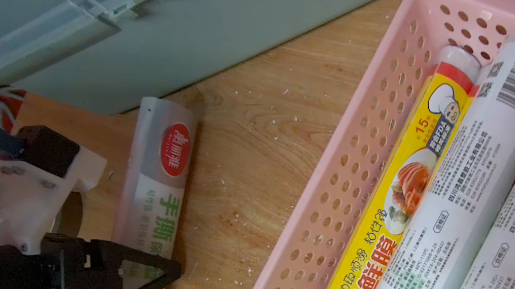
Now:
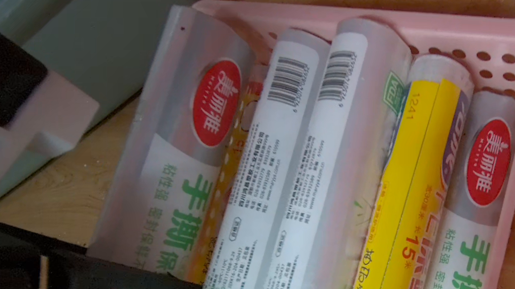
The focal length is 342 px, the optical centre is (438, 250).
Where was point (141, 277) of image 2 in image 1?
moved
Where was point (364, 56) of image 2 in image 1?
out of view
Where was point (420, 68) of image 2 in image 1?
out of view
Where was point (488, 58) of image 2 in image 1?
out of view
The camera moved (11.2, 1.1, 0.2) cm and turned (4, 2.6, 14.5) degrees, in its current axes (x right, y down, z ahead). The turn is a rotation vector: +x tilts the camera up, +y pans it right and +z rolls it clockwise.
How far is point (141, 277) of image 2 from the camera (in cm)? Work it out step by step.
Match in image 1: it moved, so can't triangulate
Estimated depth ≈ 18.6 cm
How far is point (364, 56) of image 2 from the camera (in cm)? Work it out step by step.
Match in image 1: out of view, so can't triangulate
Estimated depth ≈ 18.9 cm
